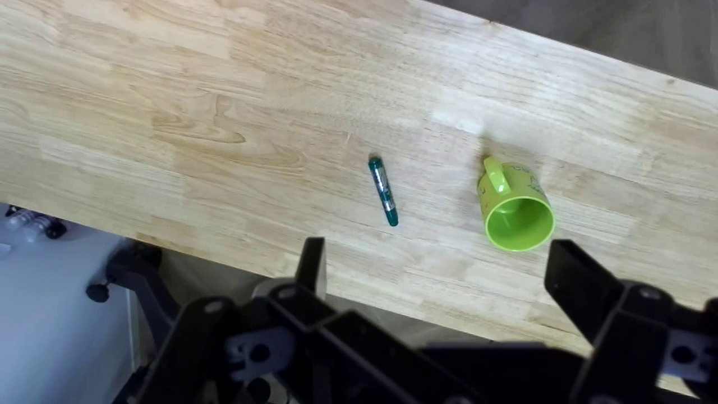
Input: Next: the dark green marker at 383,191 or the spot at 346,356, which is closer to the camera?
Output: The spot at 346,356
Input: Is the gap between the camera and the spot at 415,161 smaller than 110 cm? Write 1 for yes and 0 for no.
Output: 1
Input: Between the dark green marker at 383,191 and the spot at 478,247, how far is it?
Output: 18.9 cm
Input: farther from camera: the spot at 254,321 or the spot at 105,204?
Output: The spot at 105,204
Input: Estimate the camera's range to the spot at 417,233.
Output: 66.8 cm
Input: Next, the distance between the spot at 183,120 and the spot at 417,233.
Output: 39.9 cm
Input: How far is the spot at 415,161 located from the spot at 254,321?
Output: 50.8 cm
